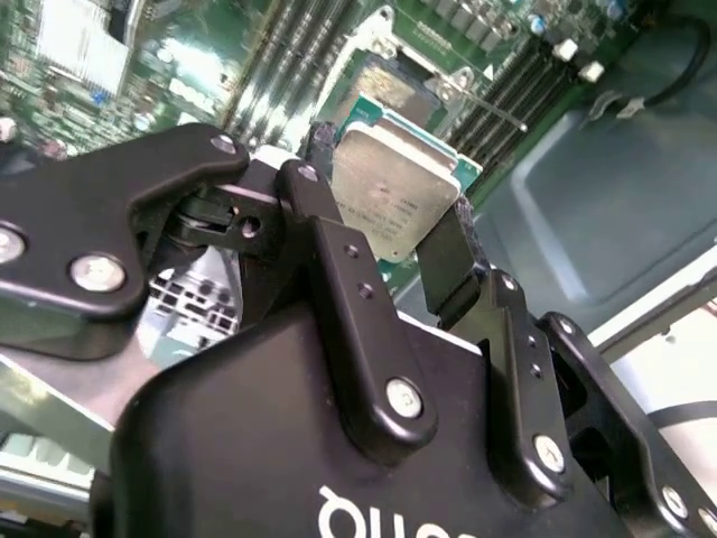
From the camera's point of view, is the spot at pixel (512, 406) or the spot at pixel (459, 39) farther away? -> the spot at pixel (459, 39)
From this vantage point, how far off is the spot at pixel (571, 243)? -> about 215 millimeters
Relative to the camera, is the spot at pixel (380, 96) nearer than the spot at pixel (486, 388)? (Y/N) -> N
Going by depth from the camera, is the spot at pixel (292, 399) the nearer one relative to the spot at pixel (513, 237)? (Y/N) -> Y
